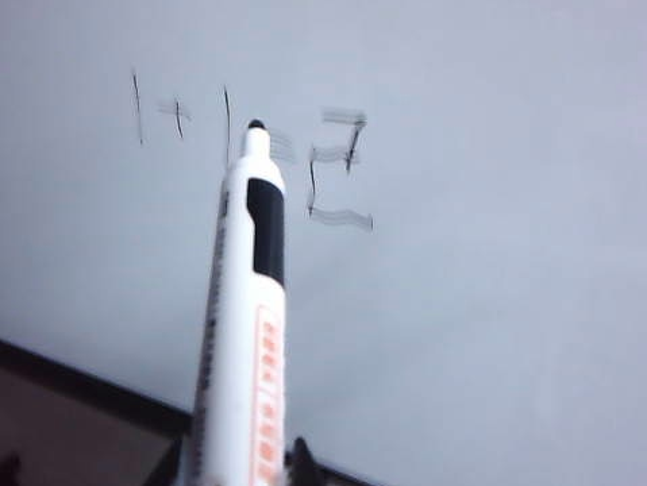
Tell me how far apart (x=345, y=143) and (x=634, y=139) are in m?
0.189

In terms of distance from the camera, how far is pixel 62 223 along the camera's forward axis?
63.6 centimetres

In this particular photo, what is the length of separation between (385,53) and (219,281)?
0.340 m

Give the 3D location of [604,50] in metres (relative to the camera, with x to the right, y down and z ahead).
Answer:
(0.164, -0.112, 0.362)

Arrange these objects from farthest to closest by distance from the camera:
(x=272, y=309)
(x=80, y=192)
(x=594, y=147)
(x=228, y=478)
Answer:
1. (x=80, y=192)
2. (x=594, y=147)
3. (x=272, y=309)
4. (x=228, y=478)

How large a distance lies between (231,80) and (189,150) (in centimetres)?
7.9

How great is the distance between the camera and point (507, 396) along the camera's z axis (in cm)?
47.5

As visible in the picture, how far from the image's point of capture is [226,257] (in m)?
0.118

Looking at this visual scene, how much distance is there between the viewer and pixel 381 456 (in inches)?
21.82

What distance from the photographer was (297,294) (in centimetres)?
53.1

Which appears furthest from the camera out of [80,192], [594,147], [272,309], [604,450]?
[80,192]

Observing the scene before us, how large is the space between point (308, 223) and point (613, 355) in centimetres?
23.7

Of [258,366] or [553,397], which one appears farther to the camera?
[553,397]

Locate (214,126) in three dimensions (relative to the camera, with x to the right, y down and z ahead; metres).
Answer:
(-0.091, -0.098, 0.506)

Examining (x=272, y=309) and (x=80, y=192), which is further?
(x=80, y=192)

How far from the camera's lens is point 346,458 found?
1.886ft

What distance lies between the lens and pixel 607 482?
465 mm

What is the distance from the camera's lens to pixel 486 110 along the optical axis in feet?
1.323

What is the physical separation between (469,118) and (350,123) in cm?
8.7

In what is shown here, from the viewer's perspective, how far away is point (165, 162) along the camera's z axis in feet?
1.782

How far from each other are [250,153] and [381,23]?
30.7 centimetres

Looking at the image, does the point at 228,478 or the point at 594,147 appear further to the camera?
the point at 594,147

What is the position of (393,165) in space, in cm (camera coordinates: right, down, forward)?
(5.1, -5.7, 44.6)
